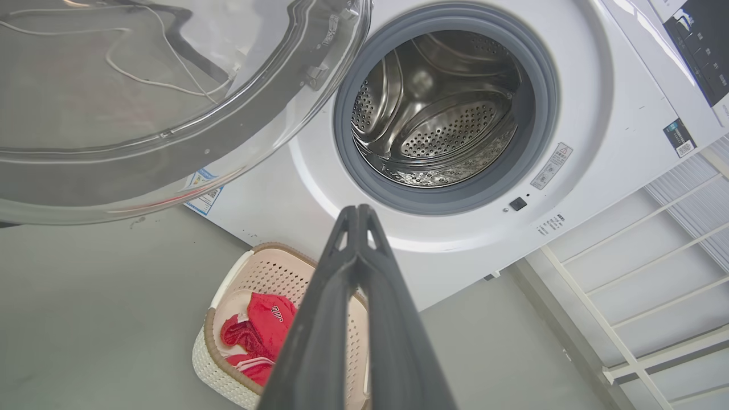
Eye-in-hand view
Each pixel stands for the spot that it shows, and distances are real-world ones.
Query: how far apart the spot at pixel 142,270 and the spot at pixel 216,204
Result: 17.4cm
Query: Camera-to-spot at pixel 477,314 range?
Result: 114.5cm
Query: The spot at pixel 142,270: less than 30cm from camera?
Result: no
Query: The spot at pixel 72,381 is how far from the spot at pixel 101,370?
Result: 3.4cm
